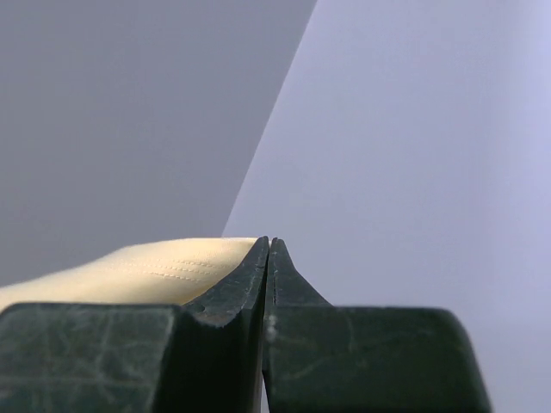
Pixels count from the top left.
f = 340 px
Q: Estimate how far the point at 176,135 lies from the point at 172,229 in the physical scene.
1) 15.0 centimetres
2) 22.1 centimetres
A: 2)
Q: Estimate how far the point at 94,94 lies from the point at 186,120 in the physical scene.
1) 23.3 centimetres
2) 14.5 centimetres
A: 2)
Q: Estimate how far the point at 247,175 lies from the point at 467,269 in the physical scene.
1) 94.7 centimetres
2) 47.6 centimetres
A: 2)
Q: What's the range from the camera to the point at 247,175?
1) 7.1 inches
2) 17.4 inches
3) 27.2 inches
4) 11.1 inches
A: 3)
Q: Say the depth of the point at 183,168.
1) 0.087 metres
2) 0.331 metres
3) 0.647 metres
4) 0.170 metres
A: 3)
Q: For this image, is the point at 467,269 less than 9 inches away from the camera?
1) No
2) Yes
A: 1)
